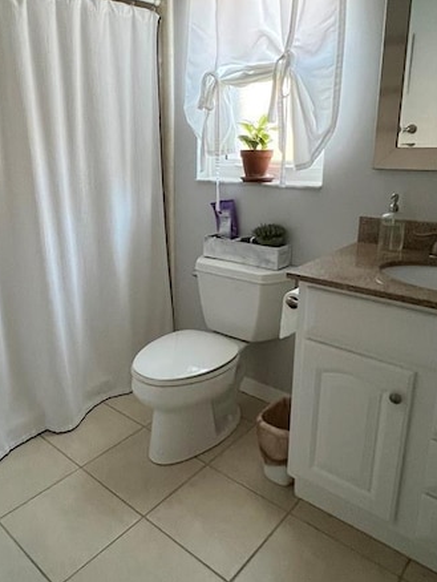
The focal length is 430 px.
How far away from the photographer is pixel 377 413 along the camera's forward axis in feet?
4.56

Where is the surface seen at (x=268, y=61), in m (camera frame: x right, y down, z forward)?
(0.19, -0.94, 1.75)

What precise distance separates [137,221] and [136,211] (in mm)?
47

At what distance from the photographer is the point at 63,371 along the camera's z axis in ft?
6.14

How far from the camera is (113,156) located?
1888mm

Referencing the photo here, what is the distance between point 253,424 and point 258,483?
1.21 feet

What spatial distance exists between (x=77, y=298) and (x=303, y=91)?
1.27 metres

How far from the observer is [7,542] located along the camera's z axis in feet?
4.61

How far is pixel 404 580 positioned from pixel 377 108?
1512 millimetres

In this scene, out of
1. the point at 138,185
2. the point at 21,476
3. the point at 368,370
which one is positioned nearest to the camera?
the point at 368,370

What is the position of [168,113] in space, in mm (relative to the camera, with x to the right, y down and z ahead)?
(-268, -894, 2096)

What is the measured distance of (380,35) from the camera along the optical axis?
157 cm

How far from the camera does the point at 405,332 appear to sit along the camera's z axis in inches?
50.0

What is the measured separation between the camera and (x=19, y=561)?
135 cm

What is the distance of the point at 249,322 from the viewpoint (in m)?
1.88

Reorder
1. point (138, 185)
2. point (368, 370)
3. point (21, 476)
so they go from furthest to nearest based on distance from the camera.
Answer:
point (138, 185) > point (21, 476) > point (368, 370)

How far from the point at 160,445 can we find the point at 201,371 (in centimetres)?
37

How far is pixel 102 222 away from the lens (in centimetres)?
194

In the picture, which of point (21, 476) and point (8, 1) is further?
point (21, 476)

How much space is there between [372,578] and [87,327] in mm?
1384

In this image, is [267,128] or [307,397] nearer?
[307,397]

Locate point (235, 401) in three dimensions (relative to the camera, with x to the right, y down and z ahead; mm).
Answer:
(52, 490, 2048)

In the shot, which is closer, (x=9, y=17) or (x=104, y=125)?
(x=9, y=17)
